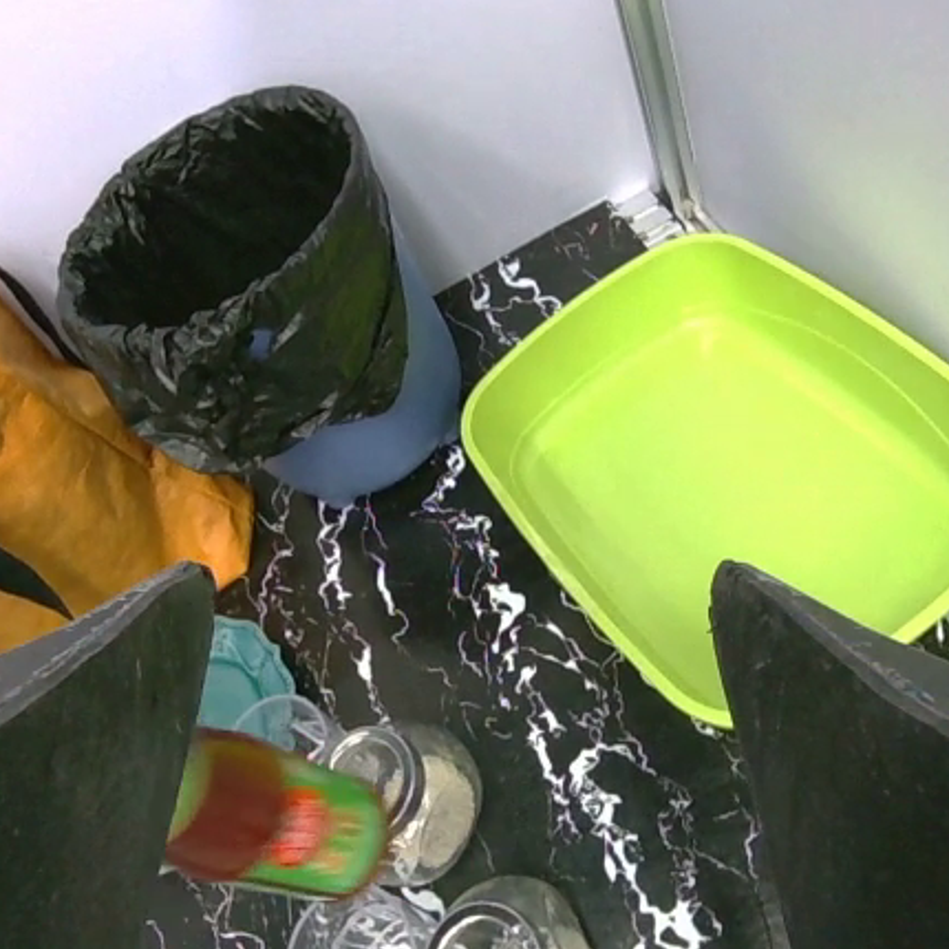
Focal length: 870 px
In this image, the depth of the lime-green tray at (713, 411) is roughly 695 millimetres.
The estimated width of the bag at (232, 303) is 230 millimetres.
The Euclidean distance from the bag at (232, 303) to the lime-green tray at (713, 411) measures 383 millimetres.
